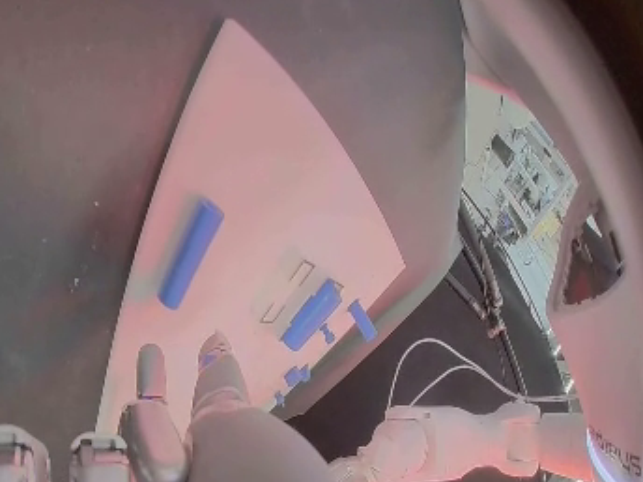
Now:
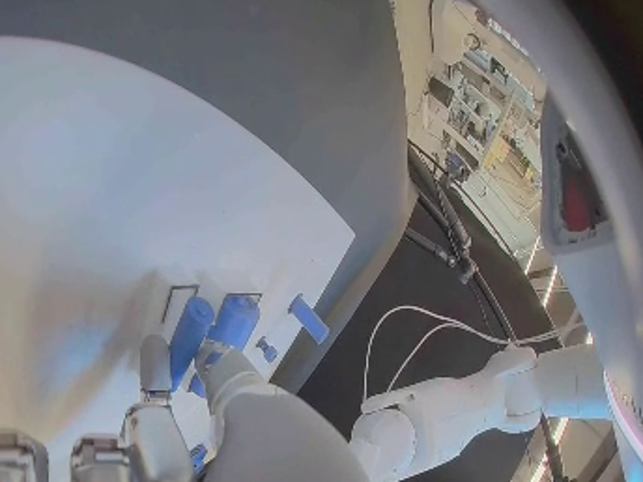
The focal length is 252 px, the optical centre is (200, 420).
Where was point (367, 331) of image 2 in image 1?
[398, 352]
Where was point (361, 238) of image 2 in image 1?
[410, 269]
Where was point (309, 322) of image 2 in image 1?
[361, 321]
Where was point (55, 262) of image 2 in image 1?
[257, 215]
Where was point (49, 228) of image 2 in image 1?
[264, 194]
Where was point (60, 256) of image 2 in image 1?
[261, 213]
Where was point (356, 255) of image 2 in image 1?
[404, 280]
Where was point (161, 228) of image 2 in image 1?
[307, 222]
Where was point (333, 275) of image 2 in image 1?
[383, 291]
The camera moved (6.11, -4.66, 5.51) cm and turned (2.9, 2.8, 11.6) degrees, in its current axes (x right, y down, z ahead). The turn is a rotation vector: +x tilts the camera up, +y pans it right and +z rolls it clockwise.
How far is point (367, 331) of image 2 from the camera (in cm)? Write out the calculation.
In image 1: (398, 352)
Lens distortion: too large to triangulate
Estimated depth ≈ 59.2 cm
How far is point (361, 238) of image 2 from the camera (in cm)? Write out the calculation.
In image 1: (410, 269)
Lens distortion: too large to triangulate
Estimated depth ≈ 27.2 cm
